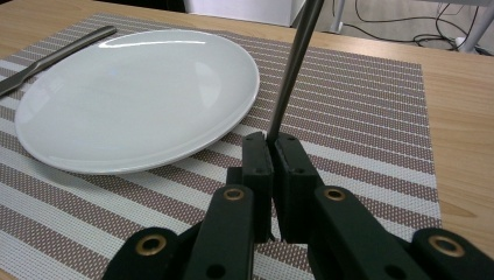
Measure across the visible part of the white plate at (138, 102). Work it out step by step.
True span ≈ 19.0 cm
Edges: (16, 132), (257, 72)
Apparent span = √((257 - 16)² + (132 - 72)²) = 248 px
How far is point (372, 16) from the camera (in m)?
1.830
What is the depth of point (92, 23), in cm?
35.9
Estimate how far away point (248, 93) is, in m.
0.209
